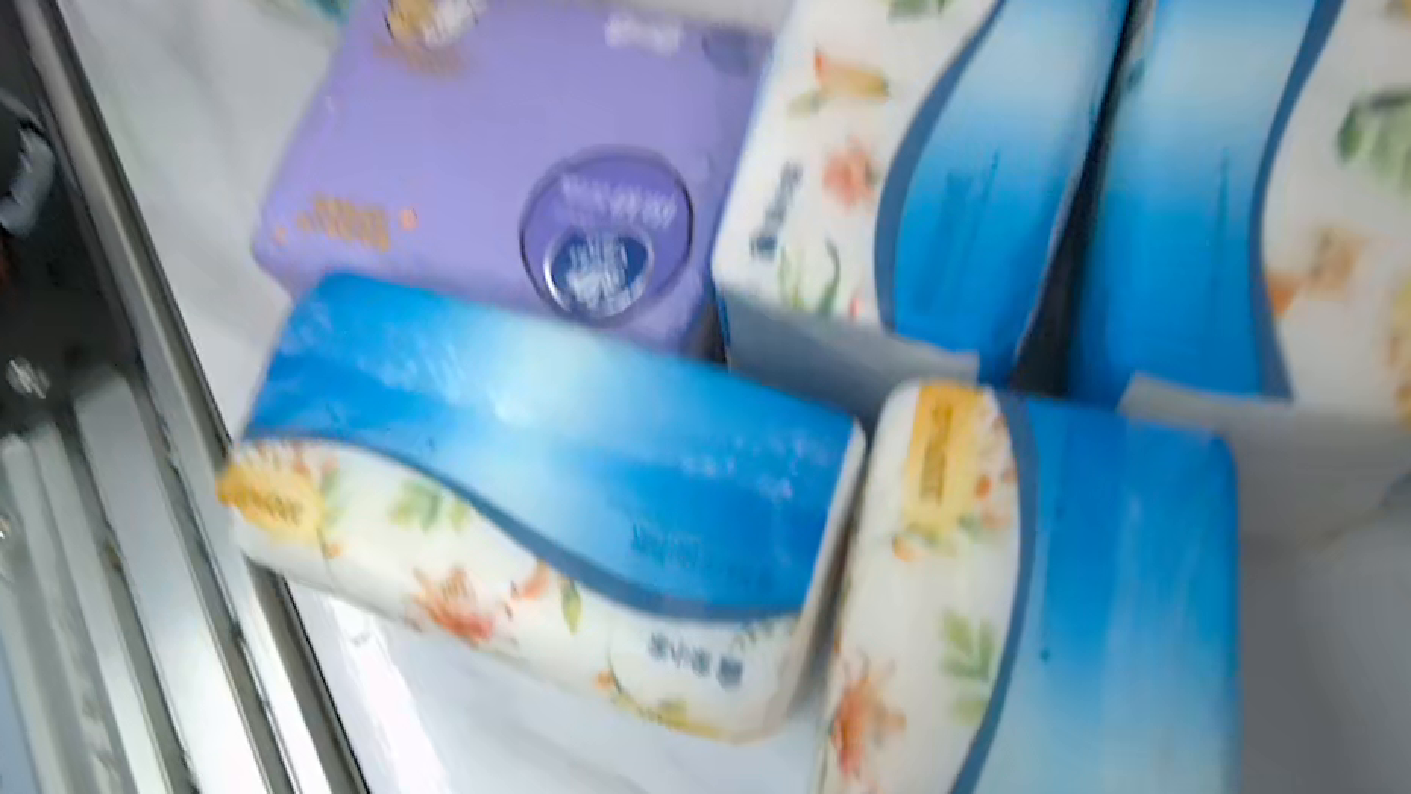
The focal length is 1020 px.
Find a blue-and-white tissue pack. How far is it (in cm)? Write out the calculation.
Pixel: (549, 492)
Endpoints: (257, 393), (826, 595)
Apparent size = √((826 - 257)² + (595 - 393)²) = 604 px
Real size ≈ 13.5 cm
Distance = focal length × real size / apparent size = 1020 × 13.5 / 604 = 22.8 cm
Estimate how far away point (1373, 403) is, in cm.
18.6
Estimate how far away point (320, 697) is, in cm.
32.0
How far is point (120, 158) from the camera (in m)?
0.395
